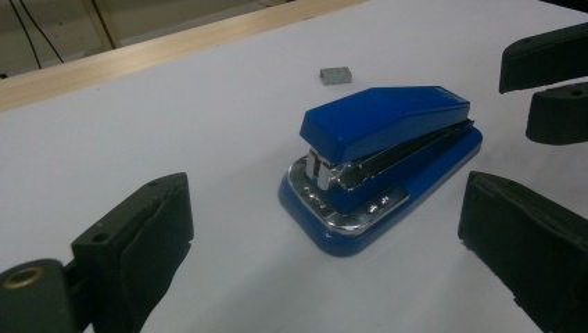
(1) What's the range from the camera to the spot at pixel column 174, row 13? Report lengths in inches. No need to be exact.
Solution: 51 in.
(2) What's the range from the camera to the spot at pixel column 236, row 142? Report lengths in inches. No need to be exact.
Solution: 8 in.
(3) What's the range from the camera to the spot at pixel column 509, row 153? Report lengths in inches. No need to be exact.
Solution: 8 in.
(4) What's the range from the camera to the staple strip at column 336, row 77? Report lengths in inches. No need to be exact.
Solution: 10 in.
